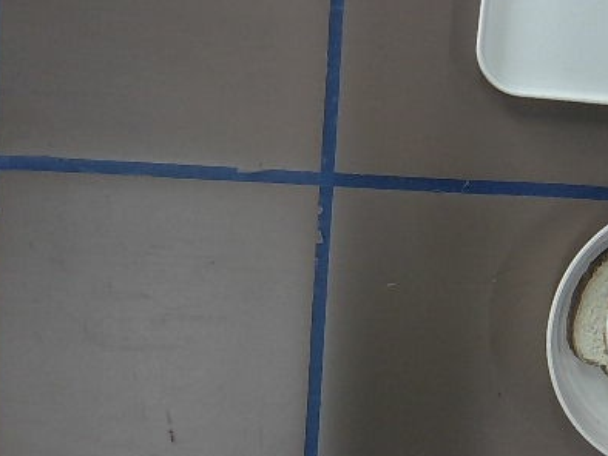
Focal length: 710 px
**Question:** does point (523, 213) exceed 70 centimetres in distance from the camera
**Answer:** no

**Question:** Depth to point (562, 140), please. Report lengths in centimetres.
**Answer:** Close to 50.9 centimetres.

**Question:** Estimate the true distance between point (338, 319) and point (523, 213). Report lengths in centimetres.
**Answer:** I get 15.5 centimetres.

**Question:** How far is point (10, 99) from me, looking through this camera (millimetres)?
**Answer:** 516 millimetres or so.

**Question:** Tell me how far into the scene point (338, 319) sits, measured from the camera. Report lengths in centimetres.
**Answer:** 52.1 centimetres, roughly.

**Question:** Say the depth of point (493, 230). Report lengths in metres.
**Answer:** Somewhere near 0.514 metres.

